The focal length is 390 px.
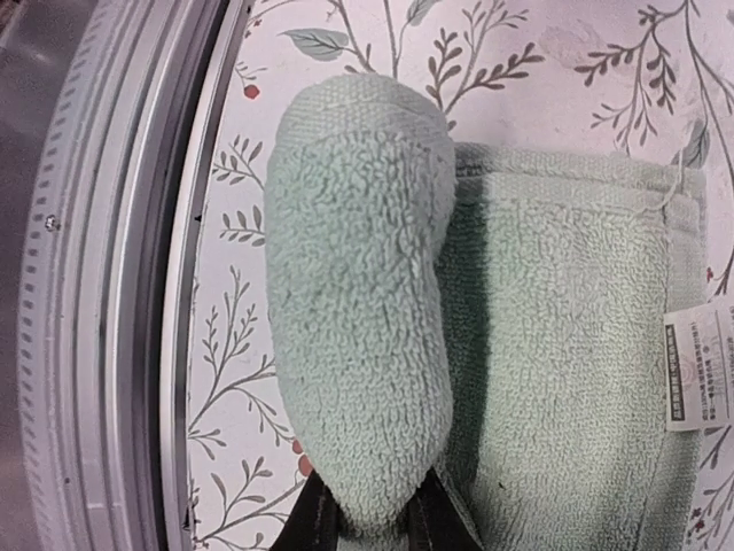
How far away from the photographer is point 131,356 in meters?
0.156

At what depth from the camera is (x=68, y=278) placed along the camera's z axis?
0.168m

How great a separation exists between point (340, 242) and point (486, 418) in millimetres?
54

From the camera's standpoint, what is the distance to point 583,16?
0.101 m

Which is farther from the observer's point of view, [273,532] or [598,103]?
[273,532]

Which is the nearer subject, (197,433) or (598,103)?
(598,103)

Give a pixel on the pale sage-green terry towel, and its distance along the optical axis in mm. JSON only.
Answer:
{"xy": [357, 299], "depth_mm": 73}

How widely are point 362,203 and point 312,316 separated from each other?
23mm

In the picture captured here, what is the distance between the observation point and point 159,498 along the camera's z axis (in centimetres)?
16.0

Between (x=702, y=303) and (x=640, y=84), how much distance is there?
0.232 ft

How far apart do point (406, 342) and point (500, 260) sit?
0.036 metres

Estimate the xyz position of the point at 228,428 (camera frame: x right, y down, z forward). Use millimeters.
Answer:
(-51, 57, 128)

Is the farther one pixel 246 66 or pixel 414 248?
pixel 246 66

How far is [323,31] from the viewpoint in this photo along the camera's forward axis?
132 millimetres

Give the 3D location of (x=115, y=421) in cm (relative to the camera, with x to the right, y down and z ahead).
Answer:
(-12.1, 7.1, 15.0)

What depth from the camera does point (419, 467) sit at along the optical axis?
0.225ft

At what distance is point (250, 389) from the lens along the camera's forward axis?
0.416ft

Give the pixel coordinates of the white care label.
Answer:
[694,372]

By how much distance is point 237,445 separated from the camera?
0.416 feet
